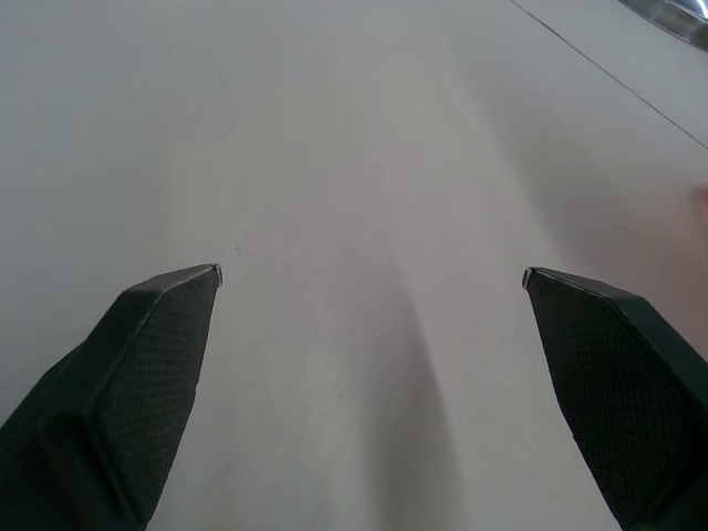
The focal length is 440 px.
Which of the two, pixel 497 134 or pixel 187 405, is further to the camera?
pixel 497 134

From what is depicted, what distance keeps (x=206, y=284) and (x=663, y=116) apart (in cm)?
35.5

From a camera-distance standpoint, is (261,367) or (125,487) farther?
(261,367)

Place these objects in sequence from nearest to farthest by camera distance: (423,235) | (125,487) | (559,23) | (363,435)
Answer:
1. (125,487)
2. (363,435)
3. (423,235)
4. (559,23)

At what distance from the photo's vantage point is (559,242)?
19.1 centimetres

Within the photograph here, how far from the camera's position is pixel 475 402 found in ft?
0.426

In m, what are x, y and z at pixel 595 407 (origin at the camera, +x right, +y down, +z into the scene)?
(0.041, 0.024, 0.072)

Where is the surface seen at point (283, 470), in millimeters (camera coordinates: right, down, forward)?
(-16, 50, 105)

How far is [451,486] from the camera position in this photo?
114 mm

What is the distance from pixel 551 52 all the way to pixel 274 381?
0.316m

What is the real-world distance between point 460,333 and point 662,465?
8.6 centimetres

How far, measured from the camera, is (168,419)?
0.241ft

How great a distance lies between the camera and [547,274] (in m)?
0.090

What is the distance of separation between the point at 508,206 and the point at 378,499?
0.445 ft

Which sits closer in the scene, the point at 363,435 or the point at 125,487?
the point at 125,487

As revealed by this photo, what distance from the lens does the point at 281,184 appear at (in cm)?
15.9

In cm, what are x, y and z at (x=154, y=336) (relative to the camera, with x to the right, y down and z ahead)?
(-3.0, 1.1, 6.7)

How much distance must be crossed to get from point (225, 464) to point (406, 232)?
10.0 cm

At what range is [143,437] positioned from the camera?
0.064 meters

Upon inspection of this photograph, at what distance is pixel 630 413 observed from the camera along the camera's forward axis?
0.064 m

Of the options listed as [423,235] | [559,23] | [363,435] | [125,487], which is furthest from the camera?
[559,23]

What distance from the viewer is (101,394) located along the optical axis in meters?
0.055

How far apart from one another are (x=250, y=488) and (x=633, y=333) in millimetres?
85
